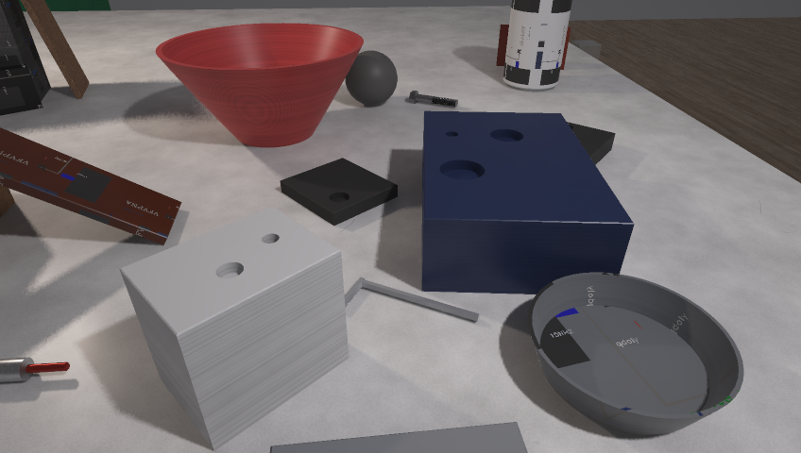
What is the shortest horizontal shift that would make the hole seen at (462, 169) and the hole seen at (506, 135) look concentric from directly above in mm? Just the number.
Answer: 67
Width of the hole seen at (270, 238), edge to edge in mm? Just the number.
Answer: 8
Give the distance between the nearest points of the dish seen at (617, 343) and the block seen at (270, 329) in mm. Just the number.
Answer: 84
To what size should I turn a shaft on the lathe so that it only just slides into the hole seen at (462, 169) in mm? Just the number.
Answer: 28
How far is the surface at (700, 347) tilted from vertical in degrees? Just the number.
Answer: 21
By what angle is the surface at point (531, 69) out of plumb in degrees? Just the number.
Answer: 0
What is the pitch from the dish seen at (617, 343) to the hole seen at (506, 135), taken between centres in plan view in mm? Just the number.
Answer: 170
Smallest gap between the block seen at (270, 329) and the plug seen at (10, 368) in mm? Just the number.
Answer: 43
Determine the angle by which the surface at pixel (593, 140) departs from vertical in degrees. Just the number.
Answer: 90
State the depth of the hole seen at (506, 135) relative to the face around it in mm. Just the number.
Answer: 6
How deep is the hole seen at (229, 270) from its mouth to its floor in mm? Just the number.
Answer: 5
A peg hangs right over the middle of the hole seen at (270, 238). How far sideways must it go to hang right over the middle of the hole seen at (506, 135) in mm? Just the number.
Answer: 203
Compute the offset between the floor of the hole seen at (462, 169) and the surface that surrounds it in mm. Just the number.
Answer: 7
